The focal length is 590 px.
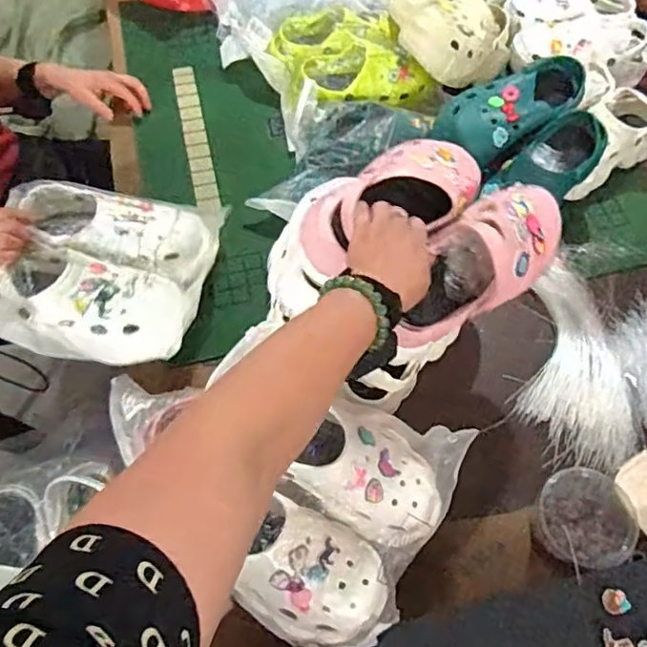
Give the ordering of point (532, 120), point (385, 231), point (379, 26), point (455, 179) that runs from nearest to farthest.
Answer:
point (385, 231)
point (455, 179)
point (532, 120)
point (379, 26)

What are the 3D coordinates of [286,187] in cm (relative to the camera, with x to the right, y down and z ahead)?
(-5.8, -21.3, 92.3)

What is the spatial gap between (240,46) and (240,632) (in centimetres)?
96.0

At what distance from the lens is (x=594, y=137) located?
34.51 inches

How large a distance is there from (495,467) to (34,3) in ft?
5.750

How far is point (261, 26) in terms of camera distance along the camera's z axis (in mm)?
1049

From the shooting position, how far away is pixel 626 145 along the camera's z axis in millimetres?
969

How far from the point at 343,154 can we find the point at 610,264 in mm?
440

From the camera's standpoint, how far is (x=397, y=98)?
101.2 cm

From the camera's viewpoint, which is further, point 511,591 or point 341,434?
point 511,591

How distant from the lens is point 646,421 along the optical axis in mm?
812

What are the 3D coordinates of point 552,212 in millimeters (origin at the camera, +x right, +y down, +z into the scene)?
(264, -128, 680)

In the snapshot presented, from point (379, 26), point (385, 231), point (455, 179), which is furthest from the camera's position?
point (379, 26)

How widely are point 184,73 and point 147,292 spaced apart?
0.563 m

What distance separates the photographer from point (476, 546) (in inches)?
29.07

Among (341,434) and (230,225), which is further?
(230,225)

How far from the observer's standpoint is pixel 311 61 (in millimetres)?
999

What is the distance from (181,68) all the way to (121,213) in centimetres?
47.5

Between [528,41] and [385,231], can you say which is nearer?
[385,231]

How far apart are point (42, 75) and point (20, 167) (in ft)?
0.557

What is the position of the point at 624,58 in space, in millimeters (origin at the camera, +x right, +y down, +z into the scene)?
(535, -470, 1048)

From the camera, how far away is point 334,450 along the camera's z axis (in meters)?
0.612

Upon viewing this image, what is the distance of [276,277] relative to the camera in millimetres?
869
